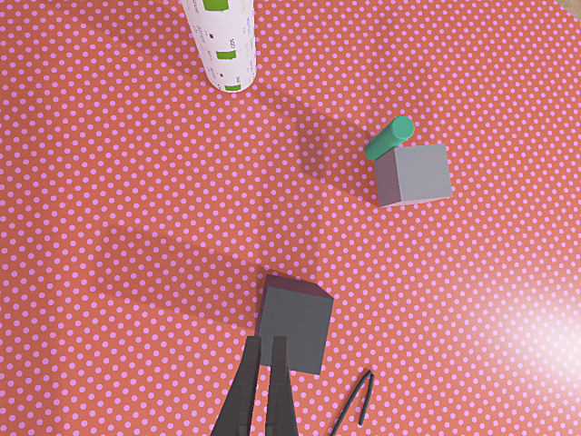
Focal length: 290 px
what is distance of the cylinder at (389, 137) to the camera about 25 centimetres
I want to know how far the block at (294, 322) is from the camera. about 22 centimetres
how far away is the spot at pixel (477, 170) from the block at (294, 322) about 27 centimetres
